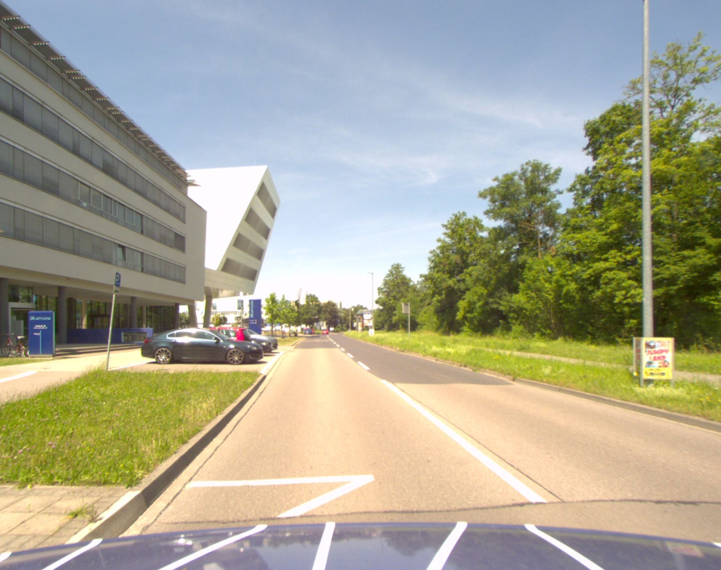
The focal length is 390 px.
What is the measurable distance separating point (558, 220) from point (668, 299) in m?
21.1

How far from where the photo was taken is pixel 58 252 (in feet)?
75.0

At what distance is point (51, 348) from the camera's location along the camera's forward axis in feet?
50.9

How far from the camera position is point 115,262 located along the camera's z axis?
29.2 metres

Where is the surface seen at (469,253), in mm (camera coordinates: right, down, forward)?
(13877, -3851, 52974)

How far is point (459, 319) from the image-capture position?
52000mm

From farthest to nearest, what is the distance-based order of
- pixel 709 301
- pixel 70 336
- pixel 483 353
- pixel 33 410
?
pixel 70 336 → pixel 709 301 → pixel 483 353 → pixel 33 410

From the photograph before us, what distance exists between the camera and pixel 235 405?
714cm

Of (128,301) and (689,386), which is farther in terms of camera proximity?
(128,301)

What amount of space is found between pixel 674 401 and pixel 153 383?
36.4 ft

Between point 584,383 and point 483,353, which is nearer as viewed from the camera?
point 584,383

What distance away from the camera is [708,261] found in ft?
68.6

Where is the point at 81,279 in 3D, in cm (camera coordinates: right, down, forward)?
(-1855, -36, 2455)

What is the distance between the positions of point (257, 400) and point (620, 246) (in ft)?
82.5

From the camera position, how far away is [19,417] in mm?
5549

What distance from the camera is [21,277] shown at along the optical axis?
2083 cm

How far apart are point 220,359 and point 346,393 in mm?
7503

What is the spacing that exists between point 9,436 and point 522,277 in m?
40.2

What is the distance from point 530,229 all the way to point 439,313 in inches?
1182

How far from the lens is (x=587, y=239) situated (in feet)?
82.0

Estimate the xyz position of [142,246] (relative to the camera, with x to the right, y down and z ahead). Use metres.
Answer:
(-18.72, -3.18, 32.33)

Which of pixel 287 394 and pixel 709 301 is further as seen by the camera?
pixel 709 301

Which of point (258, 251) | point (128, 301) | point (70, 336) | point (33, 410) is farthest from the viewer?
point (258, 251)
